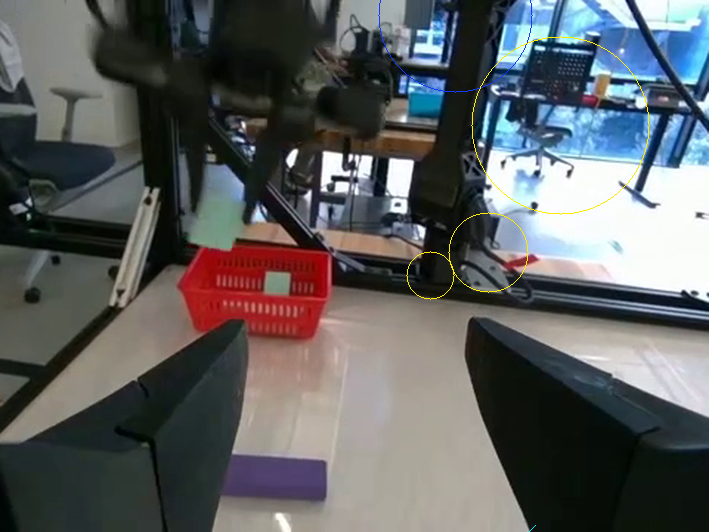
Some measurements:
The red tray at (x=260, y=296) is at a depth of 466 mm.
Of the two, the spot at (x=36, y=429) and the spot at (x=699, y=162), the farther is the spot at (x=699, y=162).
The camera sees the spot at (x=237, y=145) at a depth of 566 mm.
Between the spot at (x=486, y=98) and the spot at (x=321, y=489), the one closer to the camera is the spot at (x=321, y=489).
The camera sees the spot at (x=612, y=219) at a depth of 3445 mm.
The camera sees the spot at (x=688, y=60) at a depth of 3722 mm.
